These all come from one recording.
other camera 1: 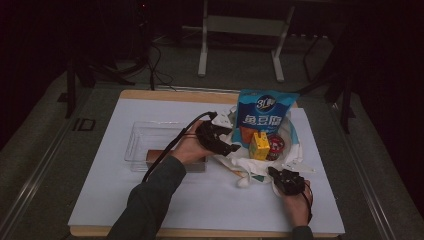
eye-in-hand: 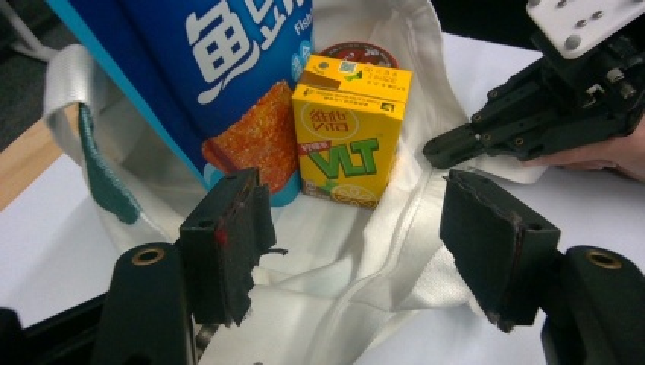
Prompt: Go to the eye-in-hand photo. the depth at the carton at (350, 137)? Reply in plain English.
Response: The estimated depth of the carton at (350, 137) from the camera is 199 millimeters.

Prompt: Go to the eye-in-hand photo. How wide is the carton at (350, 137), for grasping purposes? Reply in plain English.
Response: Edge to edge, the carton at (350, 137) spans 62 millimeters.

